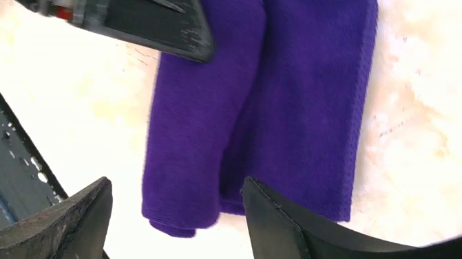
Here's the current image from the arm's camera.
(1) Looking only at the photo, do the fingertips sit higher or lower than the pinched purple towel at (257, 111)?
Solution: lower
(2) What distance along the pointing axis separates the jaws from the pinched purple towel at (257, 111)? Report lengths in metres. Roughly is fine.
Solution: 0.07 metres
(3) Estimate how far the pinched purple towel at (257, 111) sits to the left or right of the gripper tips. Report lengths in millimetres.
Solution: 52 millimetres to the right
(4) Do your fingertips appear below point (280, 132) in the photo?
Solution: yes
